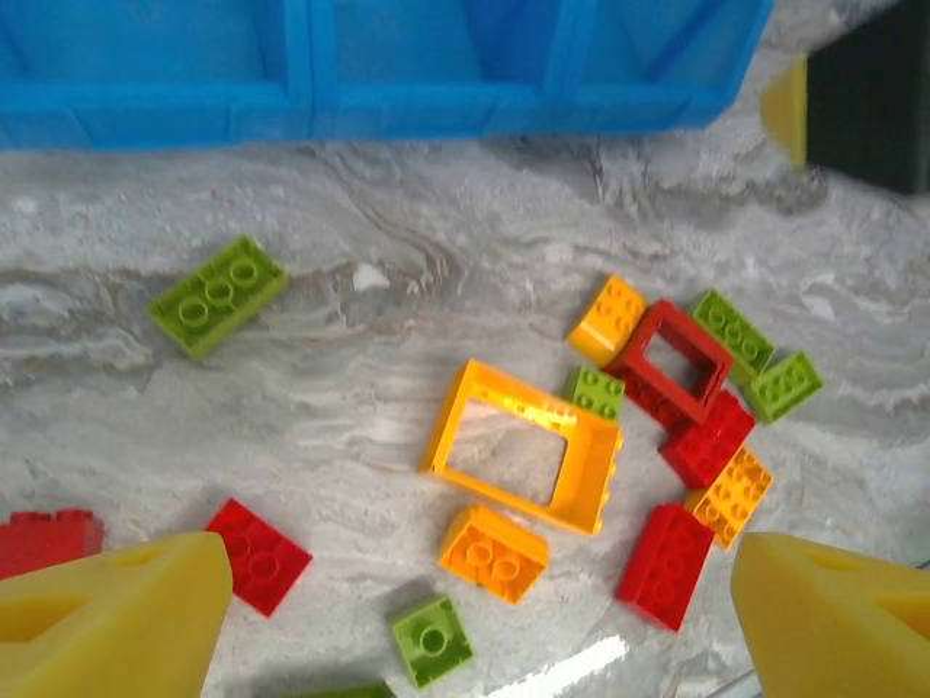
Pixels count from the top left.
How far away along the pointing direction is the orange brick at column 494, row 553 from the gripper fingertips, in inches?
5.9 inches
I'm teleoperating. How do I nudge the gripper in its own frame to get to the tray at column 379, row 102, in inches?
left 2.2 inches, up 2.3 inches and forward 10.8 inches
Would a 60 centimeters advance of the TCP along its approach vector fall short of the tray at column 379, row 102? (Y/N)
N
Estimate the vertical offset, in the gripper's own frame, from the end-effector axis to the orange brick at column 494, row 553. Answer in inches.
down 5.8 inches
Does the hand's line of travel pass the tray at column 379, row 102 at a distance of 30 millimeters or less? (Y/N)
N
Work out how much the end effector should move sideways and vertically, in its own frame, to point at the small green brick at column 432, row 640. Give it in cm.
left 2.2 centimeters and down 17.5 centimeters
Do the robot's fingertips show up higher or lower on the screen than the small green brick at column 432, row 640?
higher
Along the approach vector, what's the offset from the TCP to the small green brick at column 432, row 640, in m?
0.119 meters
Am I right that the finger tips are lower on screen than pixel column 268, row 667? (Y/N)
N
